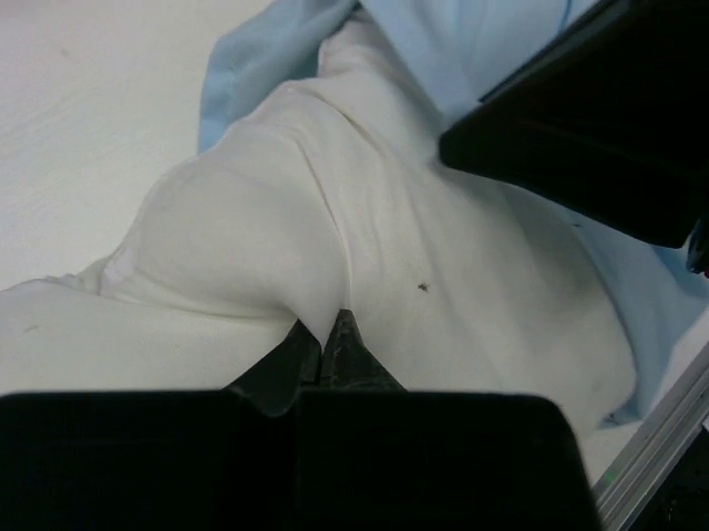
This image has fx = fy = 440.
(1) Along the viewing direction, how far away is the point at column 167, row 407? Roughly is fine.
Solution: That's 34 mm.
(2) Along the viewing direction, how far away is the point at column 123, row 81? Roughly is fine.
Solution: That's 374 mm.
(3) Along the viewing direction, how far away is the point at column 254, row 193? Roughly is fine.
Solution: That's 183 mm.
